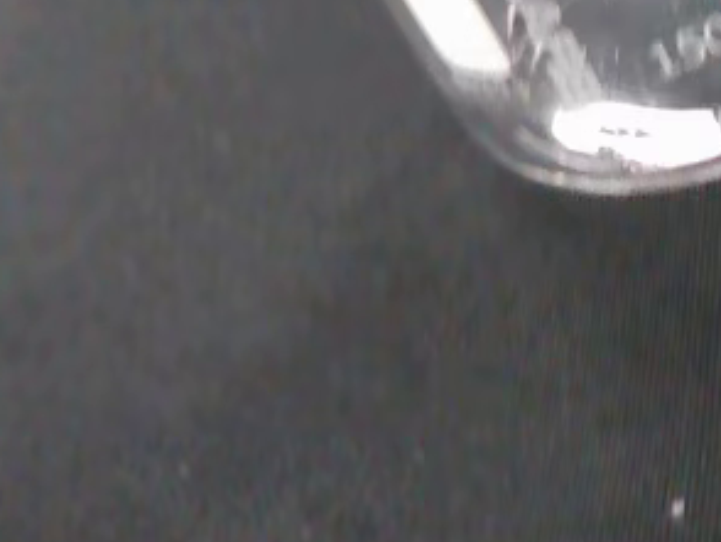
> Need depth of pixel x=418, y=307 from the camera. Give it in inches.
It's about 7.1 in away.
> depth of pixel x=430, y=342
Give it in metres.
0.176 m or so.
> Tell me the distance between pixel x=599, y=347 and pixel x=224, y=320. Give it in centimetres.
Roughly 5.6 cm.
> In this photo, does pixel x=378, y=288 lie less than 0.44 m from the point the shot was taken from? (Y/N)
Y
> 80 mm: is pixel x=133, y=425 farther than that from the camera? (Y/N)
Y
